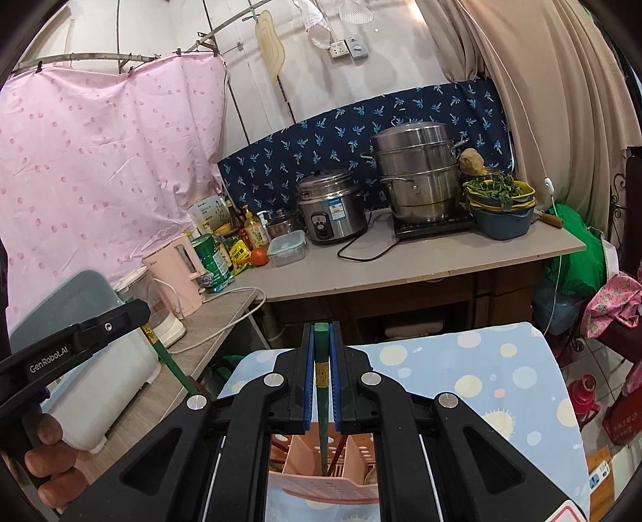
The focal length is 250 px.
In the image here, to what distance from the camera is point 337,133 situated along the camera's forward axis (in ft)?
3.255

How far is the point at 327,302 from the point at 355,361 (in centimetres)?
77.3

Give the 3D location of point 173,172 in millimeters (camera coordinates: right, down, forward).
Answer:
(-678, -441, 921)

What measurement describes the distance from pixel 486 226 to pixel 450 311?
498 mm

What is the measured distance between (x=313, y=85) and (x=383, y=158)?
649mm

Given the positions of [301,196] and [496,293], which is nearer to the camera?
[496,293]

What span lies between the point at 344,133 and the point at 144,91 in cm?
97.4

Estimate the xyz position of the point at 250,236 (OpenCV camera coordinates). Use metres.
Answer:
(-0.330, -0.155, 1.109)

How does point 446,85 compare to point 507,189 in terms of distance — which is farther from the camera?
point 446,85

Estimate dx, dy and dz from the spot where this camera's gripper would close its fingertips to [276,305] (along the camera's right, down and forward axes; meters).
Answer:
(-0.174, 0.095, 0.783)

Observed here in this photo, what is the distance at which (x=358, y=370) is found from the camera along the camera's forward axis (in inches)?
3.29

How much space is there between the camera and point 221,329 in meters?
0.590

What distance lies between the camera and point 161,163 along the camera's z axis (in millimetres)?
854

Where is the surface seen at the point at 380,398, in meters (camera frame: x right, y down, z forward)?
(0.017, 0.038, 0.064)

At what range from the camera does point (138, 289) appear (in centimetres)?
56.2

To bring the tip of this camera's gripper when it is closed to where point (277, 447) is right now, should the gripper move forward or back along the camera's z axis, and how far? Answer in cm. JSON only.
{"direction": "forward", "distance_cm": 12.4}

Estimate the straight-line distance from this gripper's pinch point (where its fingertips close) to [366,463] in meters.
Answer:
0.248

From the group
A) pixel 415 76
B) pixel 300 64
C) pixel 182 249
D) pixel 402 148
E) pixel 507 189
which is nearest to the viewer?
pixel 507 189

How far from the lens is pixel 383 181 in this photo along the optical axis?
779 millimetres

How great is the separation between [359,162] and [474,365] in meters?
0.959

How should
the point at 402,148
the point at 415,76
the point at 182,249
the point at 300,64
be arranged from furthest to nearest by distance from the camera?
the point at 300,64 > the point at 415,76 > the point at 182,249 > the point at 402,148

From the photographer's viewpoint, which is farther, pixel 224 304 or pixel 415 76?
pixel 415 76

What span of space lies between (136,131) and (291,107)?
2.494 feet

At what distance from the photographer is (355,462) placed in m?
0.212

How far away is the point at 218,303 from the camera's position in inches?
29.54

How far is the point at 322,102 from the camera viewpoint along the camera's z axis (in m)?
1.024

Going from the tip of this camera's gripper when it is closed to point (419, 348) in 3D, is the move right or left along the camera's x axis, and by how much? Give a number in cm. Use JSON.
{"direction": "right", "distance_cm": 18.4}
